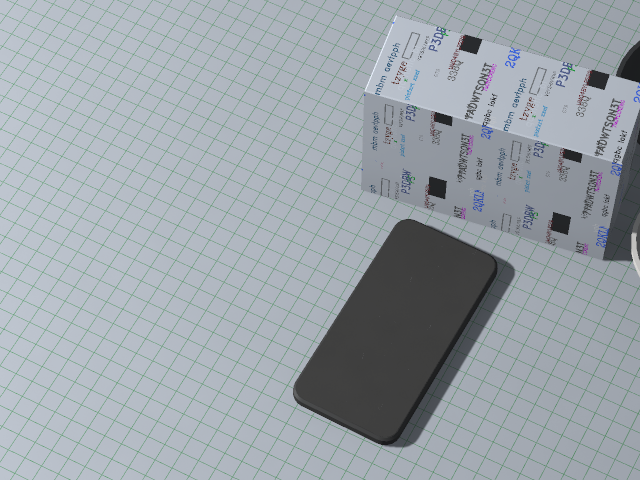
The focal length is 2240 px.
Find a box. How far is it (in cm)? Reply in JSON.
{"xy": [499, 136], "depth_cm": 132.8}
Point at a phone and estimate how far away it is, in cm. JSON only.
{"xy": [395, 331], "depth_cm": 136.4}
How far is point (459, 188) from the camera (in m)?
1.39
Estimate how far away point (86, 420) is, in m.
1.34
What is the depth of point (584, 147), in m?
1.31
